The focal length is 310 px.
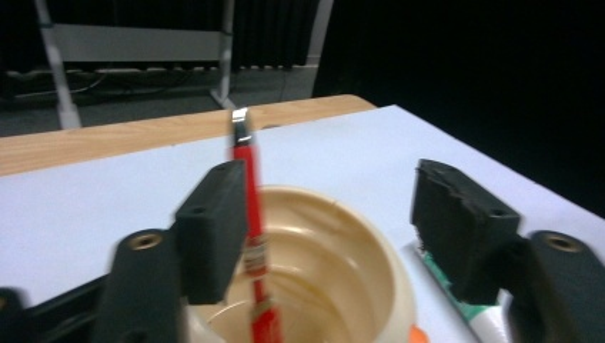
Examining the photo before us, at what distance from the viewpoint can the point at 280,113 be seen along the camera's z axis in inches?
19.27

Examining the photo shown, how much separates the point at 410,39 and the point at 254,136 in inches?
35.74

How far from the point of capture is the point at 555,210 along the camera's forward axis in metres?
0.384

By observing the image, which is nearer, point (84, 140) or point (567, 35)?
point (84, 140)

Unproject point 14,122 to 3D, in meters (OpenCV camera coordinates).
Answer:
(-1.196, -0.208, 1.281)

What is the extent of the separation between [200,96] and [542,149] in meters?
1.658

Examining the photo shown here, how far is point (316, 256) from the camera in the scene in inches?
6.54

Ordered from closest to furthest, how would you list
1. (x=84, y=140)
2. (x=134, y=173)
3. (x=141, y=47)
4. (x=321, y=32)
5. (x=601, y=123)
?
(x=134, y=173), (x=84, y=140), (x=601, y=123), (x=141, y=47), (x=321, y=32)

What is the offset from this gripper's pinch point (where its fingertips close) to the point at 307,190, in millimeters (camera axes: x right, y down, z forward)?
(-7, 2, 38)

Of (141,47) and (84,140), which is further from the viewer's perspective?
(141,47)

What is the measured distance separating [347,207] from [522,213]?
323 mm

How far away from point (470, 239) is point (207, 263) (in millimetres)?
62

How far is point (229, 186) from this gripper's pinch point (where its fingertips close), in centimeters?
4.3

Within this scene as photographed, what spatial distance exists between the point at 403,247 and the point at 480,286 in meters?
0.209

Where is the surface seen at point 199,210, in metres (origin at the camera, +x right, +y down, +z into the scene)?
(-0.024, 0.009, 0.072)

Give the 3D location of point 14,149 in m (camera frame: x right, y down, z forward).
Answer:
(-0.281, -0.022, 0.300)

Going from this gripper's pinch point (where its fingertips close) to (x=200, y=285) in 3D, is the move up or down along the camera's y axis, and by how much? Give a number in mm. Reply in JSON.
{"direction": "down", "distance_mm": 19}

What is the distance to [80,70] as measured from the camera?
1695mm

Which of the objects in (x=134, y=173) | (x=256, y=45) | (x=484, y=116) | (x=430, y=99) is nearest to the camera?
(x=134, y=173)

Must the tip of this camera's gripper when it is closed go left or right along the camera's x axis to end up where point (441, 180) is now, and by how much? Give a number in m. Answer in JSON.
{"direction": "right", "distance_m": 0.030}

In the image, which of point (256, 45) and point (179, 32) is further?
point (256, 45)

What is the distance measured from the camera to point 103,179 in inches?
10.47

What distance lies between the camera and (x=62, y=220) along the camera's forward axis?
0.223m

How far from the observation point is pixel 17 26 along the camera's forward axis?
4.441 feet

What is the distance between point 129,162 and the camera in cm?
29.1

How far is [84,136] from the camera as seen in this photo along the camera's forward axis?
0.340 metres

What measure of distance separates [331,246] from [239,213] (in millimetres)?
83
